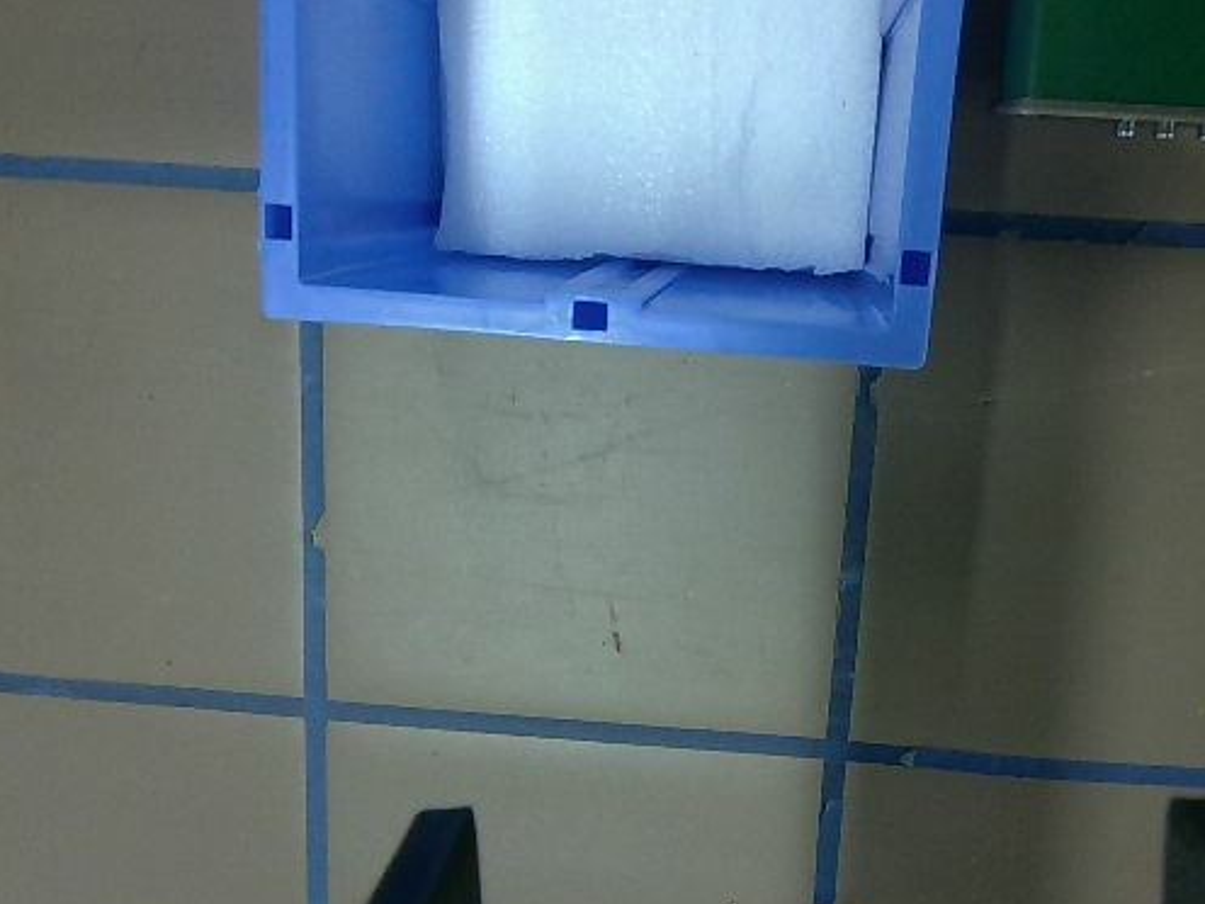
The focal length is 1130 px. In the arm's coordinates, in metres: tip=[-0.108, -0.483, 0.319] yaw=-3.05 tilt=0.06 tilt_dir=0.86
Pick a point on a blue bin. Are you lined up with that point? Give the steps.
Blue bin: pixel (348, 23)
Spot straight below the gripper: (795, 443)
Offset right in the image ≈ -0.139 m
Offset up in the image ≈ 0.155 m
Image right, in the arm's axes = (cos(yaw), sin(yaw)) = (cos(-3.05), sin(-3.05)) = (-0.996, -0.091)
Image up, in the arm's axes = (-sin(yaw), cos(yaw)) = (0.091, -0.996)
Move = offset right × image right + offset up × image up = -0.139 × (-0.996, -0.091) + 0.155 × (0.091, -0.996) = (0.153, -0.142) m
Goal = tip + move = (-0.108, -0.483) + (0.153, -0.142) = (0.045, -0.625) m
Length of the move = √(0.153² + (-0.142)²) = 0.209 m
Lined up (within 0.02 m)? 0.209 ≥ 0.02, so no
